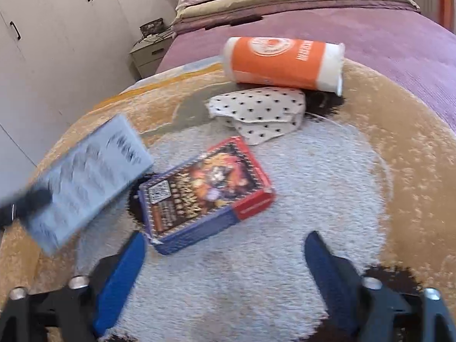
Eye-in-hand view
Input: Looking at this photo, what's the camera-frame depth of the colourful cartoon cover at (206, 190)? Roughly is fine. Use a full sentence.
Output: The range from the camera to the colourful cartoon cover at (206, 190) is 175 mm.
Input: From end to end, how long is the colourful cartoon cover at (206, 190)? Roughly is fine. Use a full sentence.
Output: Lengthwise, the colourful cartoon cover at (206, 190) comes in at around 101 mm.
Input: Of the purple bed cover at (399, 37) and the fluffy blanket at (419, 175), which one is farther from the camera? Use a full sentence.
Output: Comparing the purple bed cover at (399, 37) and the fluffy blanket, the more distant object is the purple bed cover.
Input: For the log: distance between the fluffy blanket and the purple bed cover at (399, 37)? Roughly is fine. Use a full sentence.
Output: In the real scene, the fluffy blanket and the purple bed cover at (399, 37) are separated by 997 mm, point to point.
